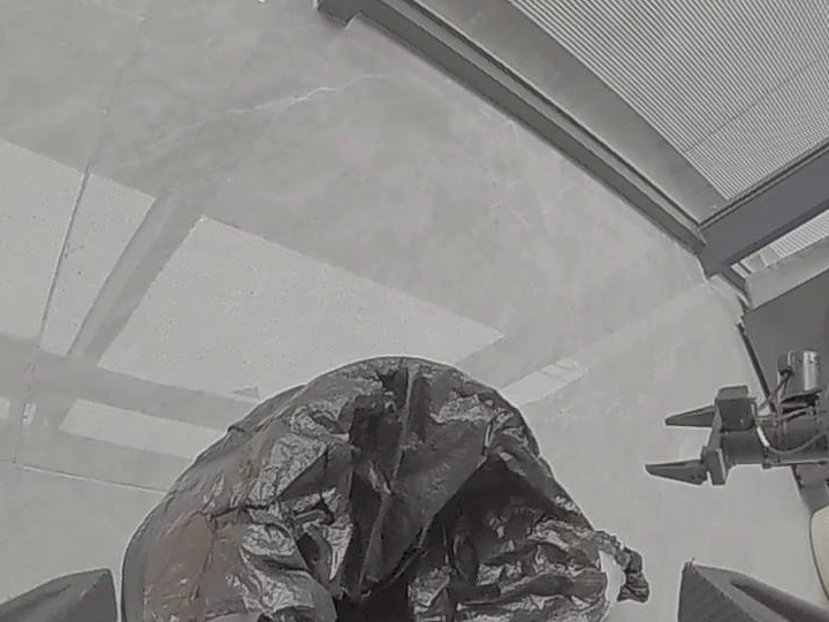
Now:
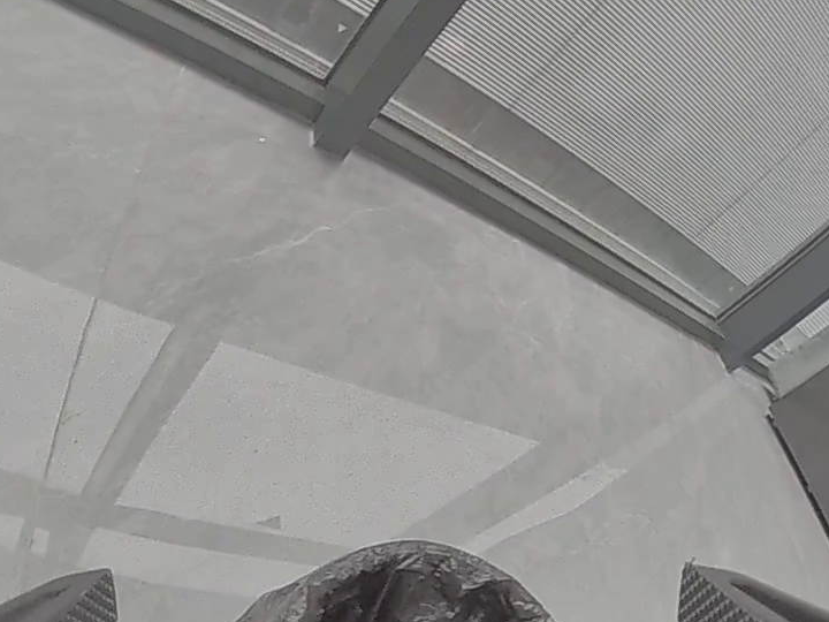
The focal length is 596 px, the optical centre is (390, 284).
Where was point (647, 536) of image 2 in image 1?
[617, 416]
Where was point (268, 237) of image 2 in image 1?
[270, 92]
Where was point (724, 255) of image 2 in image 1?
[712, 171]
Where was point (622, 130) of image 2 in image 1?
[628, 23]
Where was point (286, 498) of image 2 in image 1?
[279, 340]
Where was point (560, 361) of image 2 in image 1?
[546, 242]
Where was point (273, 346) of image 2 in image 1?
[271, 196]
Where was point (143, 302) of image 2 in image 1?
[145, 144]
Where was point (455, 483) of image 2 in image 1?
[439, 342]
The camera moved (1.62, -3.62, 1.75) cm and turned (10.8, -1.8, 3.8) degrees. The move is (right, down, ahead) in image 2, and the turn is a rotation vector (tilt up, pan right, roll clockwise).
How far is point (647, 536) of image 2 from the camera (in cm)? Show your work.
In image 1: (617, 416)
Lens distortion: too large to triangulate
Estimated depth ≈ 89.4 cm
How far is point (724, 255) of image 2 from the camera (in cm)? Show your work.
In image 1: (712, 171)
Lens distortion: too large to triangulate
Estimated depth ≈ 160.8 cm
